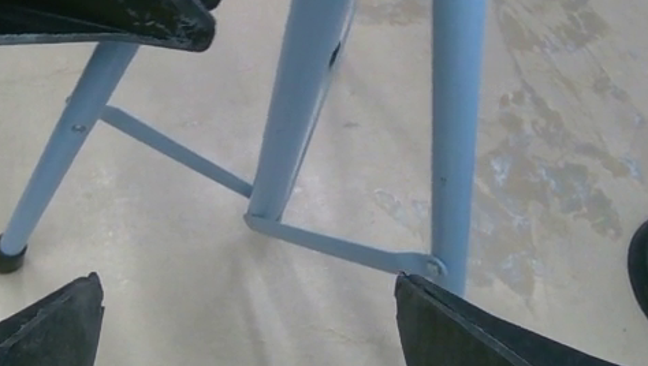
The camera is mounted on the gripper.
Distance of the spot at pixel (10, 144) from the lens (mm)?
367
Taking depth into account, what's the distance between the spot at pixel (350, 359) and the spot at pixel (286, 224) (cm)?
8.5
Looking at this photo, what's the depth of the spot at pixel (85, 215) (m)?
0.356
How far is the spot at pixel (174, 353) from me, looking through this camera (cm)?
33.1
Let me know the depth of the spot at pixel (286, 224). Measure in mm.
351
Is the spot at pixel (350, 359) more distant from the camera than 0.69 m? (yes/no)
No
